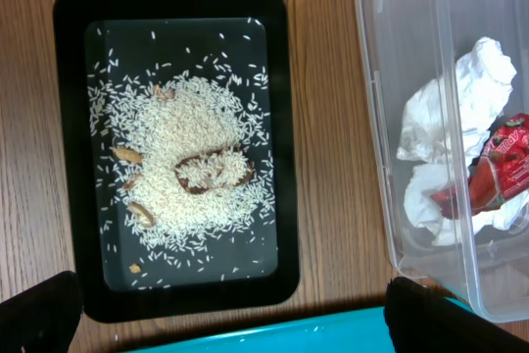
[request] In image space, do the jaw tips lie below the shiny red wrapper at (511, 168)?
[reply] Yes.
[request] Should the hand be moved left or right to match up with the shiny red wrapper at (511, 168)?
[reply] That's right.
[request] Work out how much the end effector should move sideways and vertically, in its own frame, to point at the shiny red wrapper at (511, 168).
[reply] Move 265 mm right and 52 mm down.
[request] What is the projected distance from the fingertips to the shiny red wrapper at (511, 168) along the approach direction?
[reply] Around 206 mm forward.
